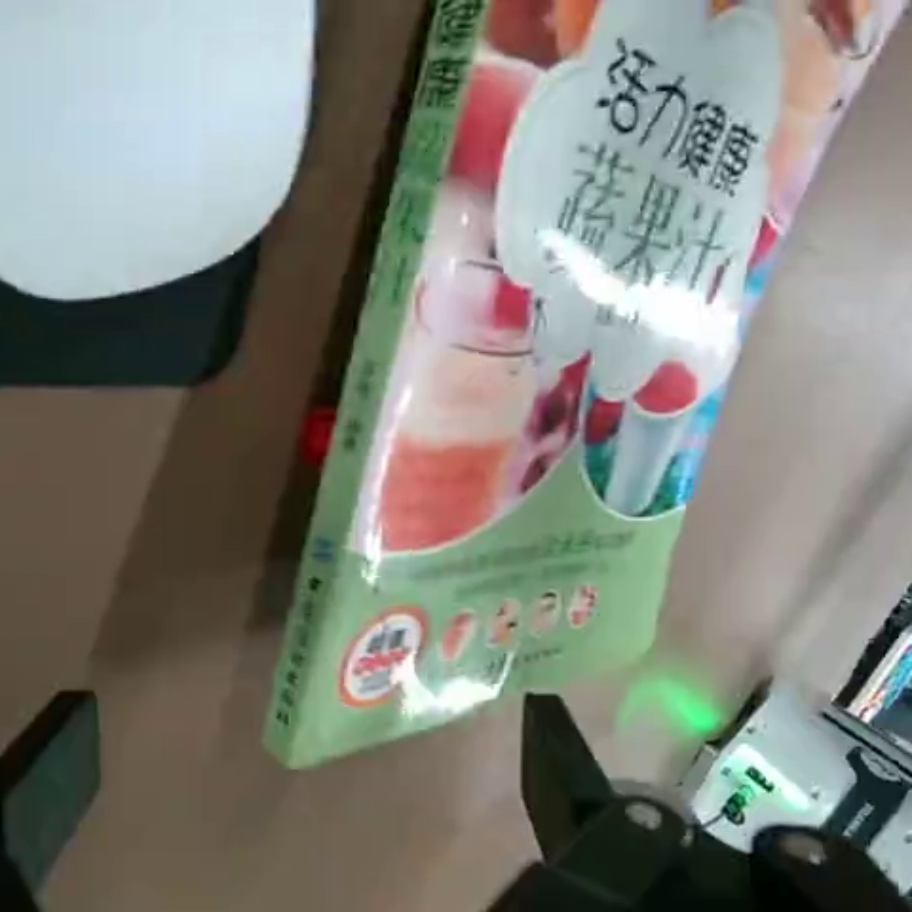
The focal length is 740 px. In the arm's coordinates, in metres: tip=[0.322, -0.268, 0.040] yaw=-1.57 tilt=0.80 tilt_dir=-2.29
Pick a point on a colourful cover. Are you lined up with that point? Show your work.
Colourful cover: at (610, 156)
Going straight down, the gripper lands at: (208, 580)
Gap right in the picture: about 0.113 m
Gap up in the picture: about 0.088 m
Picture right, in the arm's axes = (cos(yaw), sin(yaw)) = (cos(-1.57), sin(-1.57)) = (0.001, -1.000)
Picture up, in the arm's axes = (-sin(yaw), cos(yaw)) = (1.000, 0.001)
Move = gap right * picture right + gap up * picture up = 0.113 * (0.001, -1.000) + 0.088 * (1.000, 0.001) = (0.088, -0.113) m
Goal = tip + move = (0.322, -0.268) + (0.088, -0.113) = (0.410, -0.381) m
Length of the move = sqrt(0.088^2 + (-0.113)^2) = 0.143 m
Lined up (within 0.02 m)? 0.143 >= 0.02, so no
